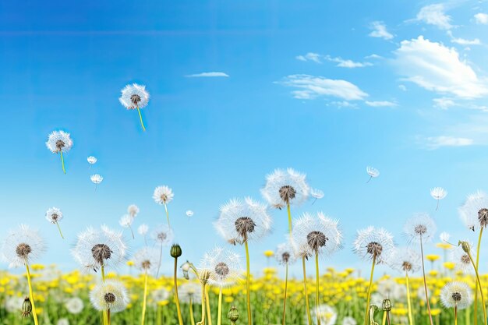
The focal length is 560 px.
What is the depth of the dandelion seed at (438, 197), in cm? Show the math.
Edge pixels: (437, 186), (437, 210)
Real span: about 11.8 cm
Apparent span = 210 - 186 = 24 px
Depth = focal length * real span / apparent span = 560 * 11.8 / 24 = 275.3 cm
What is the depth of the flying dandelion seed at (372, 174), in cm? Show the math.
Edge pixels: (368, 166), (368, 182)
Real span: about 8.7 cm
Apparent span = 182 - 166 = 16 px
Depth = focal length * real span / apparent span = 560 * 8.7 / 16 = 304.5 cm
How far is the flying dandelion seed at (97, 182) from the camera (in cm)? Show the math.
Edge pixels: (103, 177), (94, 189)
Real span: about 10.4 cm
Apparent span = sqrt((103 - 94)^2 + (189 - 177)^2) = 15 px
Depth = focal length * real span / apparent span = 560 * 10.4 / 15 = 388.3 cm
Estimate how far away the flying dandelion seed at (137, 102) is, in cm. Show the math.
Edge pixels: (118, 98), (145, 129)
Real span: about 29.6 cm
Apparent span = sqrt((145 - 118)^2 + (129 - 98)^2) = 41 px
Depth = focal length * real span / apparent span = 560 * 29.6 / 41 = 404.3 cm
